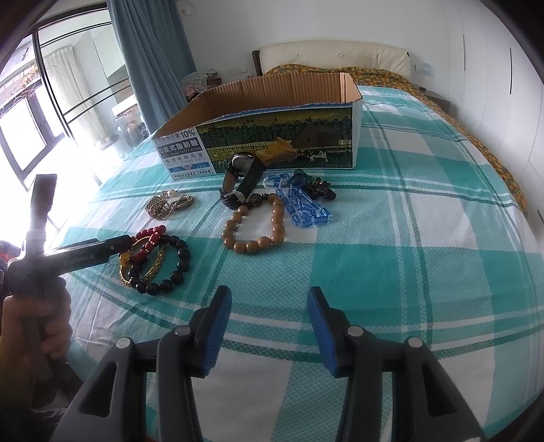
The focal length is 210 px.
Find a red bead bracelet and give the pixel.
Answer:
(153, 239)

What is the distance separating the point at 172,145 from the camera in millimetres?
250

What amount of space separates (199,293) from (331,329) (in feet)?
0.41

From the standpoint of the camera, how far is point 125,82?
4.049ft

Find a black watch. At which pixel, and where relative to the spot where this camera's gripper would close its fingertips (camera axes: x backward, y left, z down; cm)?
[243,183], offset (-8.2, 2.7, -9.0)

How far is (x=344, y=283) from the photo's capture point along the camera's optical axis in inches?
5.81

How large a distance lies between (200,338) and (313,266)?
0.11 meters

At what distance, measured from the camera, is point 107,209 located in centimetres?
31.3

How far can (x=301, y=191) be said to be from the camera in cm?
20.9

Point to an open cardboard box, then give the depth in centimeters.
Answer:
(272,136), 21.9 centimeters

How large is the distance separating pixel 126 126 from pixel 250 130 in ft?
8.73

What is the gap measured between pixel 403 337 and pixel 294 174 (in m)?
0.19

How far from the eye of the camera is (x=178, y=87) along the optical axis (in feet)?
4.85

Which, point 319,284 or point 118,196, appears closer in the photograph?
point 319,284

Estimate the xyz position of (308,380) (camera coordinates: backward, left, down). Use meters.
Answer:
(-0.109, -0.026, 0.094)

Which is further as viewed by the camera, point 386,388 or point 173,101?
point 173,101

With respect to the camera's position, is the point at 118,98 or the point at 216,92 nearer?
the point at 216,92

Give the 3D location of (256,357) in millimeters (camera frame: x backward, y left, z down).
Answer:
(-126, 8, 83)

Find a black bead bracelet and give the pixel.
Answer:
(176, 271)

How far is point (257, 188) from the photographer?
24.1cm

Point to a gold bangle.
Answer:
(154, 268)

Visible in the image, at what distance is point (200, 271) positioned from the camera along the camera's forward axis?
182 mm

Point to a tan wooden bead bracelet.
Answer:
(253,227)
